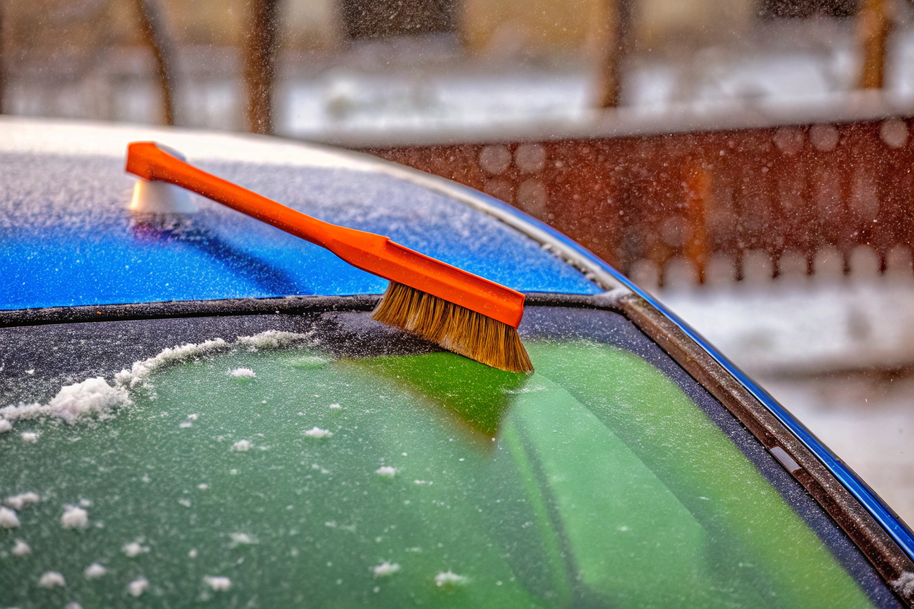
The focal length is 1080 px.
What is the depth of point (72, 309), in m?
1.00
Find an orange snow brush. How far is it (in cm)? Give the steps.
Location: (407, 270)
Opposite edges: (130, 144), (530, 363)
Size in pixels = √((530 − 130)² + (363 − 144)²) = 456 px
Actual size ≈ 45.9 cm
Depth = focal length × actual size / size in pixels = 1080 × 45.9 / 456 = 108.7 cm
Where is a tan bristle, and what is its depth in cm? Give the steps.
Location: (453, 327)
Opposite edges: (382, 298), (532, 365)
Size in pixels = √((532 − 382)² + (365 − 298)²) = 164 px
Actual size ≈ 16.1 cm
Depth = focal length × actual size / size in pixels = 1080 × 16.1 / 164 = 106.0 cm
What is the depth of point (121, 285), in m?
1.03
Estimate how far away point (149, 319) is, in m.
1.01
